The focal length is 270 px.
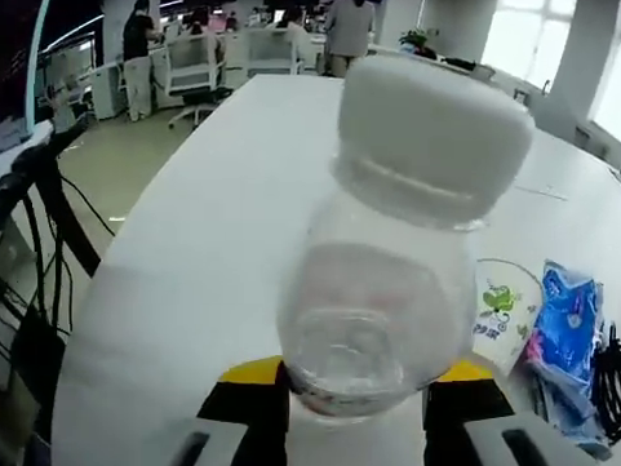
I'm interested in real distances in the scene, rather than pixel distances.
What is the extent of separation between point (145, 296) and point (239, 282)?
0.090 meters

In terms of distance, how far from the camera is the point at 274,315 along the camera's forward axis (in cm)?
20.0

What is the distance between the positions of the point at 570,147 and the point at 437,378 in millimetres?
1296

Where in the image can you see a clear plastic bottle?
(386, 282)

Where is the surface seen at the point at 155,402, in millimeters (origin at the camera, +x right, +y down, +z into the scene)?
(-115, 114, 141)

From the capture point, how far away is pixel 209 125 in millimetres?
453

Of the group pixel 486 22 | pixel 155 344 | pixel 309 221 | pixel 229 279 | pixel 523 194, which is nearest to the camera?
pixel 155 344

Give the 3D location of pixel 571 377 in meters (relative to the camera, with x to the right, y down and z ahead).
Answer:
(0.179, 0.105, 0.104)

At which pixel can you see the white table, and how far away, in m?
(220, 229), 0.264 m

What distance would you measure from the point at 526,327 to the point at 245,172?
1.102 feet

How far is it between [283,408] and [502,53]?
14.727 ft

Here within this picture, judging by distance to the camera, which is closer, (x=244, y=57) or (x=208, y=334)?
(x=208, y=334)

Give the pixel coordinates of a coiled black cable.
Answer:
[615,382]

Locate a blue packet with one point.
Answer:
(566,318)

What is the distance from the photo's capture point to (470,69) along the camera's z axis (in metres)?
2.370

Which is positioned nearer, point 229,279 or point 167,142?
point 229,279

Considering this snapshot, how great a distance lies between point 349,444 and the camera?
13.0 cm

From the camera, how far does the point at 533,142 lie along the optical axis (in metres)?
0.610

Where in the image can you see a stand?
(49, 196)

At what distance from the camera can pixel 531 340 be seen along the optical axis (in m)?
0.144

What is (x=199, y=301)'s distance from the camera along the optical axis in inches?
8.05

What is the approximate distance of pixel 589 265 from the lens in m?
0.237
